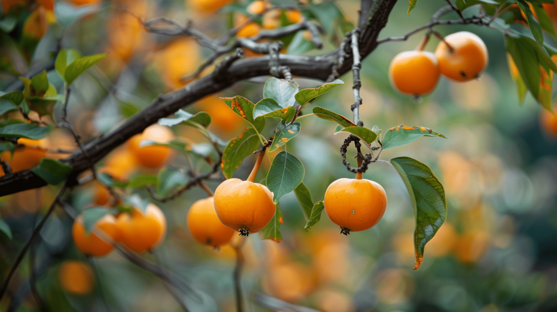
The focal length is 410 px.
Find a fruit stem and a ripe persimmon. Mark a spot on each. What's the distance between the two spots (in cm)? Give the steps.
Fruit stem: at (256, 165), depth ≈ 38.8 cm
Ripe persimmon: at (355, 204), depth ≈ 34.1 cm
Difference in the image plane ≈ 9.0 cm
Depth difference = 38.8 - 34.1 = 4.7 cm
Straight-line distance = √(difference in the image plane² + depth difference²) = √(9.0² + 4.7²) = 10.2 cm
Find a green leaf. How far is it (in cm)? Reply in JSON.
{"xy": [422, 200], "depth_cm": 35.1}
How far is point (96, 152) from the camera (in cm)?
55.4
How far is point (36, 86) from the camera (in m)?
0.500
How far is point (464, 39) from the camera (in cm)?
50.4
